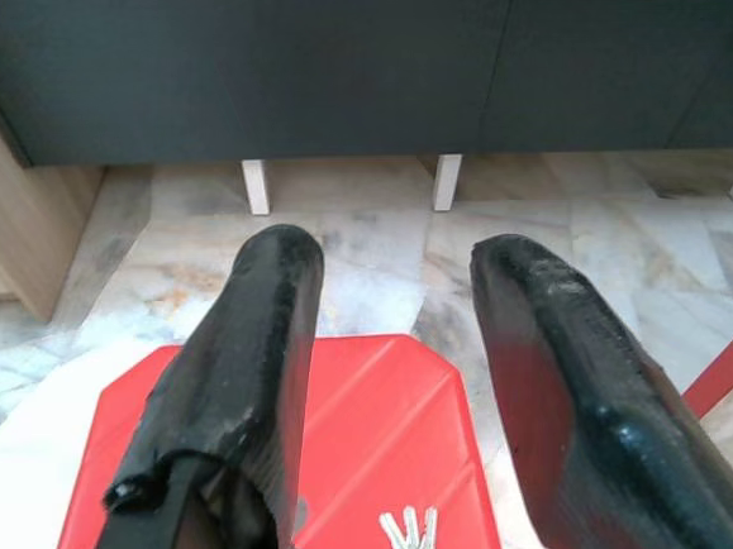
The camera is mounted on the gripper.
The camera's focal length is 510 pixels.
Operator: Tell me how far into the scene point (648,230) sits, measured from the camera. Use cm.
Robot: Roughly 111.2 cm from the viewpoint.
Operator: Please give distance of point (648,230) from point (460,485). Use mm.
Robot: They're about 998 mm apart.
